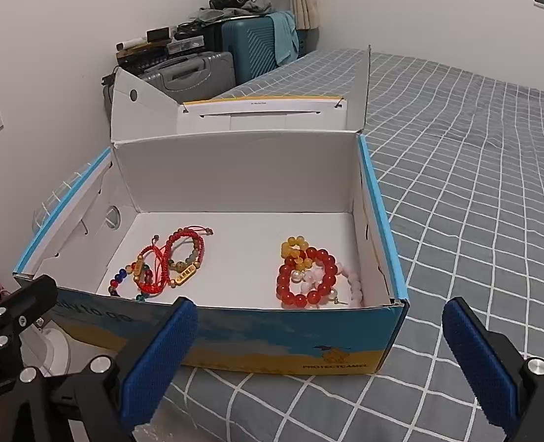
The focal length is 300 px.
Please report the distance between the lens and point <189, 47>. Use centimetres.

roughly 94.1 centimetres

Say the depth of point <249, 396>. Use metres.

roughly 0.233 metres

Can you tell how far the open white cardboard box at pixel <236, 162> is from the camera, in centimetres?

roughly 37.7 centimetres

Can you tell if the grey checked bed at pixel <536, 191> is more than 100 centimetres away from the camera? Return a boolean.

false

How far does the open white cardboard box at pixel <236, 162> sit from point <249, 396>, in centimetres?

roughly 26.7 centimetres

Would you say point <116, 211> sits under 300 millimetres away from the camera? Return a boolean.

false

